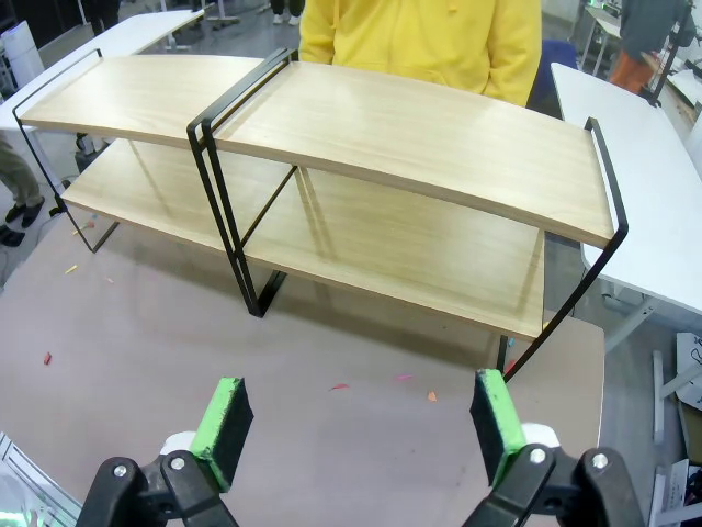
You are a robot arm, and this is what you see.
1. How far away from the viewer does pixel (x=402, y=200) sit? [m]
0.576 m
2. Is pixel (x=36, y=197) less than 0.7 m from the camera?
no
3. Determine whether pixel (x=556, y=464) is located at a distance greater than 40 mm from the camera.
yes
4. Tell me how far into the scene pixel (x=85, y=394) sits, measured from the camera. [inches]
21.1 in
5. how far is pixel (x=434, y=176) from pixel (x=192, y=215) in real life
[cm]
37.5 cm
